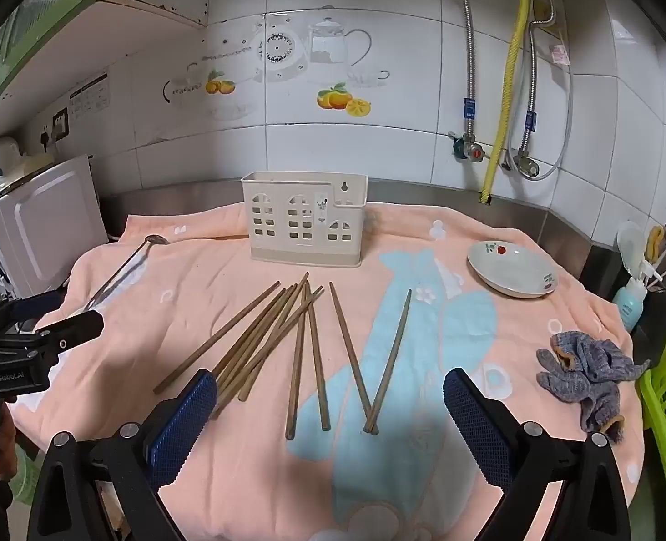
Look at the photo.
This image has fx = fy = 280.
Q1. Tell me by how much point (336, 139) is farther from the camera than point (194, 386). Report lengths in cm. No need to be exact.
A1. approximately 42 centimetres

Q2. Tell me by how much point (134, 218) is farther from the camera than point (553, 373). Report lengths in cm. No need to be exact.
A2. approximately 30 centimetres

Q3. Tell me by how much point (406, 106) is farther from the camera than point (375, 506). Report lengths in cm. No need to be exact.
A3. approximately 29 centimetres

